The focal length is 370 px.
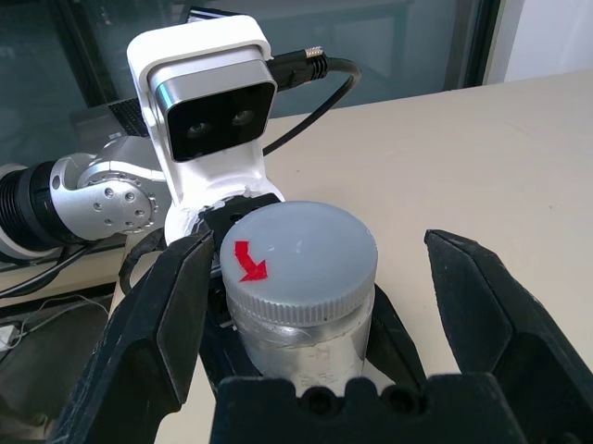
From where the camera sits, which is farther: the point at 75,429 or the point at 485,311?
the point at 485,311

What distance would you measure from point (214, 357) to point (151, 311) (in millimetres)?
63

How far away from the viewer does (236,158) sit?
0.18 m

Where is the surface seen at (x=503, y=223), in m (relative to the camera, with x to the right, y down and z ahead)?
(0.237, 0.003, 0.397)

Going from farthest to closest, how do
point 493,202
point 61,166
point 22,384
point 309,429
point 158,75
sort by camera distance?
point 22,384
point 493,202
point 61,166
point 158,75
point 309,429

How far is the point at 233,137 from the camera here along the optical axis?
16.0 cm

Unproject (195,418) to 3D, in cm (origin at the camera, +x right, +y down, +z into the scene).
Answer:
(-6.6, 14.2, 25.9)

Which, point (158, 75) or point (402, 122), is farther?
point (402, 122)

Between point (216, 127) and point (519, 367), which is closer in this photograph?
point (519, 367)

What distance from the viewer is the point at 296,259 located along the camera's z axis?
0.379 feet

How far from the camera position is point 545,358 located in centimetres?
7.1

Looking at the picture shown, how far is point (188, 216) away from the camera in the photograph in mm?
187

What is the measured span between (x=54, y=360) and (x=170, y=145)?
1395 millimetres

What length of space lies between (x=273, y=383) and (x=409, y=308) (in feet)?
0.93

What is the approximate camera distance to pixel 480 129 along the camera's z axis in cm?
60.2

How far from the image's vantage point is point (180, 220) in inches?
7.43

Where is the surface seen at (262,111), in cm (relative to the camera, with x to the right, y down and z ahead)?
(-1.1, -4.6, 15.3)

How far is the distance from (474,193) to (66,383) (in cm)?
128.8

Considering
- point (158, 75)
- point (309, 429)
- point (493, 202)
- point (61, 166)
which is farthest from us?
point (493, 202)

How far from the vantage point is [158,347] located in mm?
78

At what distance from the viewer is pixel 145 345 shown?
76 mm

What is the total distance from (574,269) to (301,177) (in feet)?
1.10

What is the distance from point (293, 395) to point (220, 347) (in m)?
0.08
